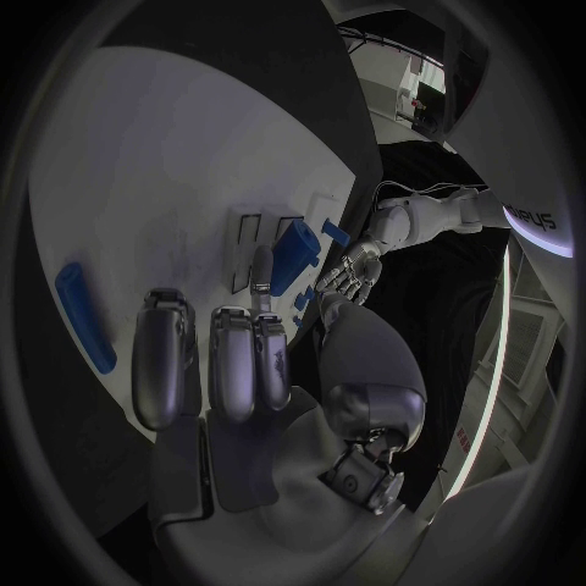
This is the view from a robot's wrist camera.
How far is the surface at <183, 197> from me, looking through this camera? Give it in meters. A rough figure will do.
0.07 meters
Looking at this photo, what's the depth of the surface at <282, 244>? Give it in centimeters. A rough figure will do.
13 centimeters
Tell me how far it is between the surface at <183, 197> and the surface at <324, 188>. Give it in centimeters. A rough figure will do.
17 centimeters
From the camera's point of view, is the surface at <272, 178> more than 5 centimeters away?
Yep
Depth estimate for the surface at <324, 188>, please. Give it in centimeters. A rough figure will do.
19 centimeters
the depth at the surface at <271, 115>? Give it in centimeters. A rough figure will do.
8 centimeters
